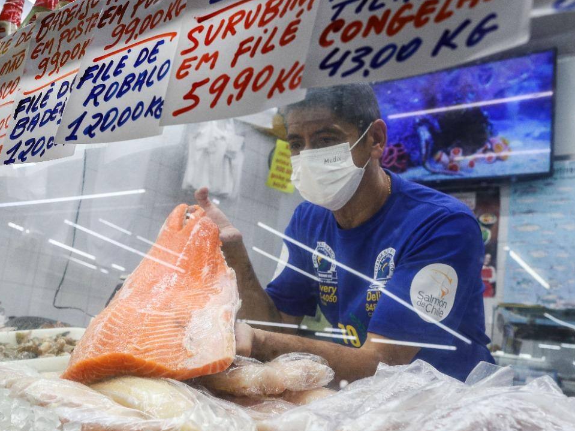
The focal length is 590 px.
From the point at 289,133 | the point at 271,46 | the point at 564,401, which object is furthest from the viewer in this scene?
the point at 289,133

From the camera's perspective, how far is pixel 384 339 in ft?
4.20

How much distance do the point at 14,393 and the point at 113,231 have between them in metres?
0.60

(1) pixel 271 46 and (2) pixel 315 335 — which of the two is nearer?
(1) pixel 271 46

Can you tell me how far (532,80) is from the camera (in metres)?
2.63

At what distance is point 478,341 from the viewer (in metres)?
1.39

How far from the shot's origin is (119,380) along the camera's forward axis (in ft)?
4.22

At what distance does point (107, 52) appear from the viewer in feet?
5.14

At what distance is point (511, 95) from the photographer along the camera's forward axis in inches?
119

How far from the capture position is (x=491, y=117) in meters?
3.59

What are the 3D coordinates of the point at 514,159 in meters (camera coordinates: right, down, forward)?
(1.40, -0.34, 3.68)

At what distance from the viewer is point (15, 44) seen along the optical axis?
6.79ft

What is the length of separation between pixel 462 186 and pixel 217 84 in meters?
2.47

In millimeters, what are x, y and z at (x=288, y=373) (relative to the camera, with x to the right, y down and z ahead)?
(1, 345, 1290)

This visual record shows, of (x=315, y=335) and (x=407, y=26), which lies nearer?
(x=407, y=26)

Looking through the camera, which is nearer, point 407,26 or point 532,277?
point 407,26

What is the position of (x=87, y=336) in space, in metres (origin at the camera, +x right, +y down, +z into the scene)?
(-0.48, 0.29, 1.42)

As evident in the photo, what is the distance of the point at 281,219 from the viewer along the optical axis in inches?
57.6

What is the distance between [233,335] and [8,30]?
1.80 m

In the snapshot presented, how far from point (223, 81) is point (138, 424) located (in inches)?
26.8

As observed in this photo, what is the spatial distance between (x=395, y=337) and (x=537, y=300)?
3.12 m

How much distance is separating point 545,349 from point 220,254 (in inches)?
109

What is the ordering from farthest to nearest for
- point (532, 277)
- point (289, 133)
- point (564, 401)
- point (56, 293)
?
point (532, 277) > point (56, 293) > point (289, 133) > point (564, 401)
